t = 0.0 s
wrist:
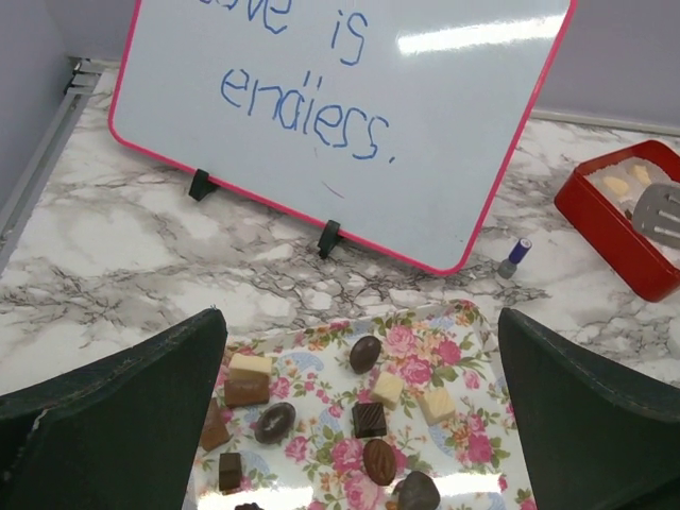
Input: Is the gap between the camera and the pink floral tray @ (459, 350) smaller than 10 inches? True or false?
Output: false
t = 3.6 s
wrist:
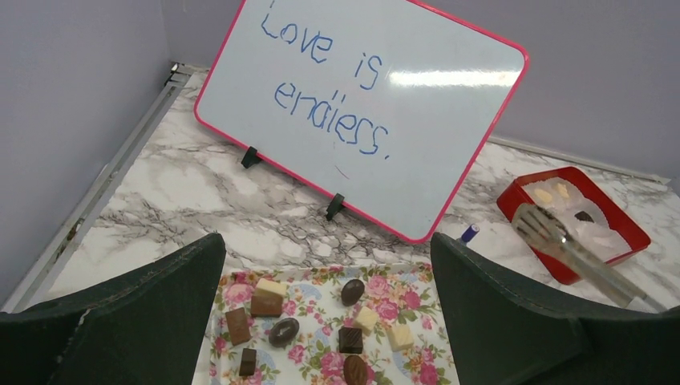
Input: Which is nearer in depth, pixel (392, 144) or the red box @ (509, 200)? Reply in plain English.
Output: Pixel (392, 144) is nearer the lens.
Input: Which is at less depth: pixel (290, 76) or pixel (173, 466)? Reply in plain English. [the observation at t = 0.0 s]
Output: Looks like pixel (173, 466).
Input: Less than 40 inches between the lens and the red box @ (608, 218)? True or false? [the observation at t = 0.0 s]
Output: true
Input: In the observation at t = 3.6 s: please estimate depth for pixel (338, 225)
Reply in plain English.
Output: 20.3 inches or so.
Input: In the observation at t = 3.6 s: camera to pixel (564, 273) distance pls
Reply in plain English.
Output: 20.9 inches or so.
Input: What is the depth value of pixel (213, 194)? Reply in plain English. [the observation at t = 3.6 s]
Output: About 19.6 inches.
